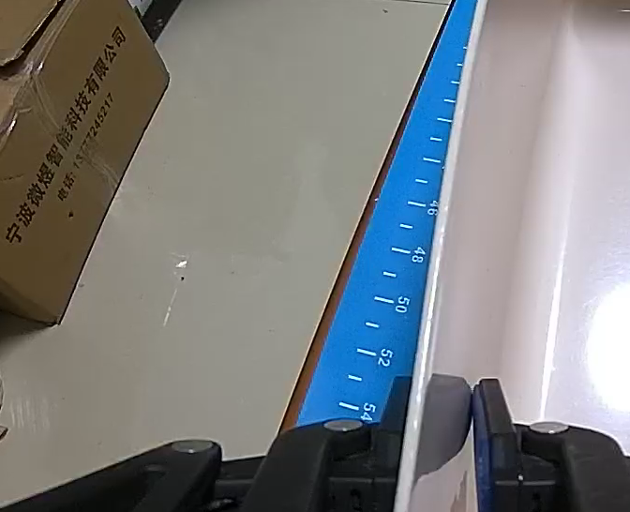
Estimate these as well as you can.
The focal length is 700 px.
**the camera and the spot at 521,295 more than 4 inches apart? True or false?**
true

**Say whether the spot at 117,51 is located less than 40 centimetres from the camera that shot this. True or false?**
false

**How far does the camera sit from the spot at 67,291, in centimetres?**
I'd estimate 82.5 centimetres.

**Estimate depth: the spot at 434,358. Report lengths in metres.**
About 0.108 metres.

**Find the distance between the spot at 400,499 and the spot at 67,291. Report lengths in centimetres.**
approx 79.7 centimetres

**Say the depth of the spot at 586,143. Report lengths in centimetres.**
Its depth is about 24.6 centimetres.

